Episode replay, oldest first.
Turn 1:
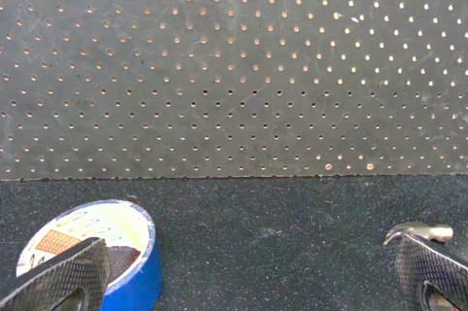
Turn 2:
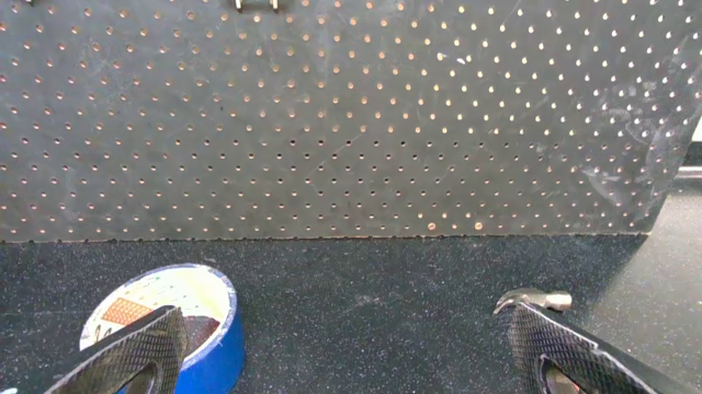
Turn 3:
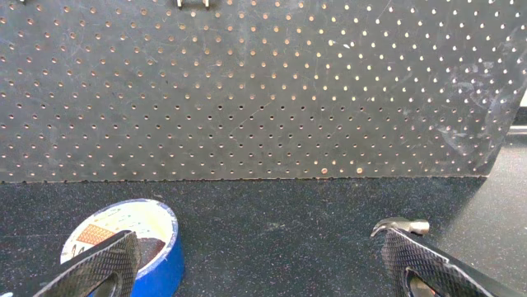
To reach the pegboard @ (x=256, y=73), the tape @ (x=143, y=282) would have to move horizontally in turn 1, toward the right.
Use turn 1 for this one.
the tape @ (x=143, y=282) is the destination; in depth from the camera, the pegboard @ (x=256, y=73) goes closer
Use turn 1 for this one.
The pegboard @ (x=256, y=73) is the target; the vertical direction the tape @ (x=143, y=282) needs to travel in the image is up.
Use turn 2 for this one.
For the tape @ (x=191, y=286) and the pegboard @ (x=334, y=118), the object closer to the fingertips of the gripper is the tape.
